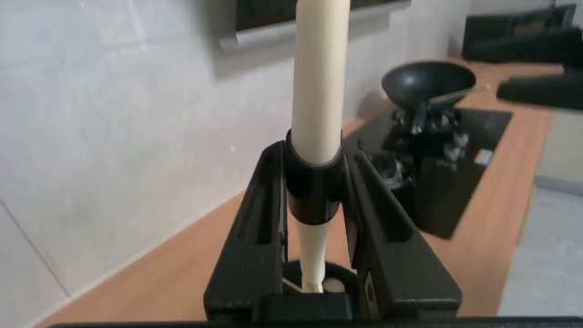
depth order point x=217, y=187 vs point x=148, y=281 - farther: Point x=217, y=187.
point x=117, y=58 observed depth: 48.7 cm.
point x=234, y=104 camera range: 68.8 cm.
estimated depth of point x=577, y=258: 132.1 cm.
deeper of point x=562, y=144 and point x=150, y=220: Point x=562, y=144.
